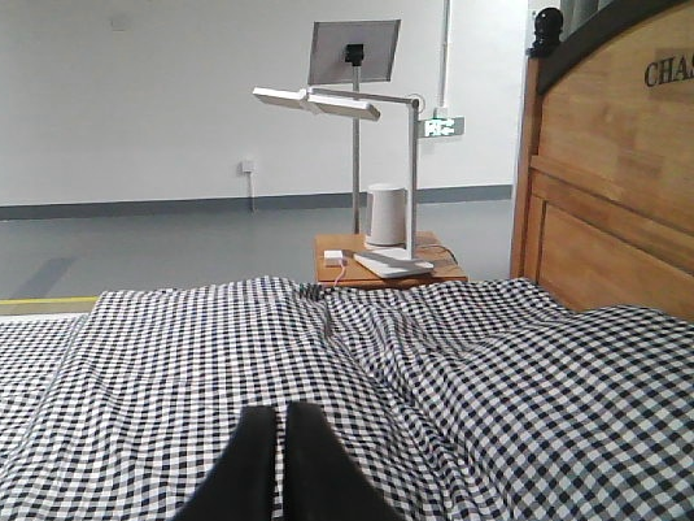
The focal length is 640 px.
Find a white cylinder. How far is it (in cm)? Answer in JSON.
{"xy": [387, 215], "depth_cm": 191.7}
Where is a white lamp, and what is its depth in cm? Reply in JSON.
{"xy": [363, 104], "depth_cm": 142.6}
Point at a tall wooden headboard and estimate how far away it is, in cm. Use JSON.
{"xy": [610, 195], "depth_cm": 113.7}
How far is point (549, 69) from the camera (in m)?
1.341
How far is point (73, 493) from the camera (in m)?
0.767
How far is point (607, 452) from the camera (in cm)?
67.7
